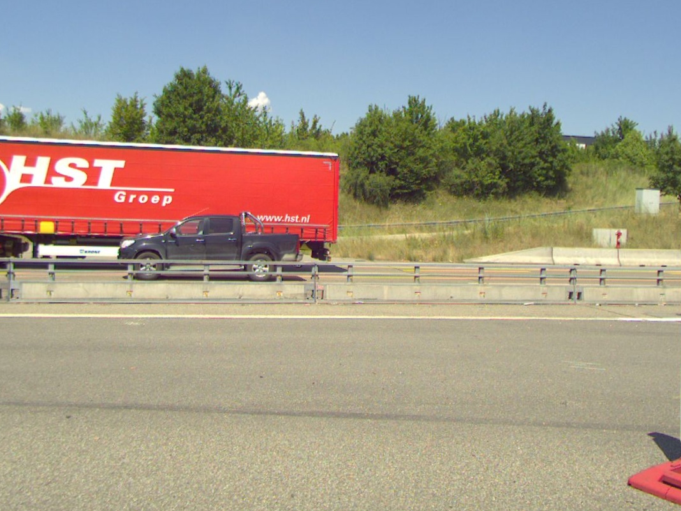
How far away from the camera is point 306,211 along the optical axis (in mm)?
20905

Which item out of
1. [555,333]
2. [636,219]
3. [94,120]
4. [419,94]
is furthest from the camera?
[419,94]

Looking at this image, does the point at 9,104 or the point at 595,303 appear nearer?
the point at 595,303

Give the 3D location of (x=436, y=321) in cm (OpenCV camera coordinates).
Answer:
(146, 98, 990)

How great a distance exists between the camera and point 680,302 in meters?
4.15

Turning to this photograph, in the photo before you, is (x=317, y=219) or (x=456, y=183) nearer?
(x=317, y=219)

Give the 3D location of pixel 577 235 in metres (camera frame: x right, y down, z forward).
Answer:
(12.97, -1.12, 35.60)

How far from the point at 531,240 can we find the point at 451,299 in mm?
19571

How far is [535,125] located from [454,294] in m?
46.8

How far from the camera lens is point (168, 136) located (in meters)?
40.9

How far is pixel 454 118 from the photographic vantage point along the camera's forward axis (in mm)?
62929

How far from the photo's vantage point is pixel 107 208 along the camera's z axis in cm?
1936

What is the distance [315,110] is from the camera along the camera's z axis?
57.1 meters

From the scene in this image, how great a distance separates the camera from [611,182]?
62067mm

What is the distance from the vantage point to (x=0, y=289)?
11.5 metres

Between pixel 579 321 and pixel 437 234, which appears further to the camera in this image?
pixel 437 234

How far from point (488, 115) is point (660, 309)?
45.4m

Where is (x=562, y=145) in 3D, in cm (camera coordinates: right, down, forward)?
(1973, -954, 5722)

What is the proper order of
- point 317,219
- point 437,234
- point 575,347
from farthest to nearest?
1. point 437,234
2. point 317,219
3. point 575,347

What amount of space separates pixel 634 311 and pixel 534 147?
46977mm

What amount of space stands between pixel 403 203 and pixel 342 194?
2732 cm

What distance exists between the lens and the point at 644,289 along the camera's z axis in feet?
49.7

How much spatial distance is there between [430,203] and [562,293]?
34897mm
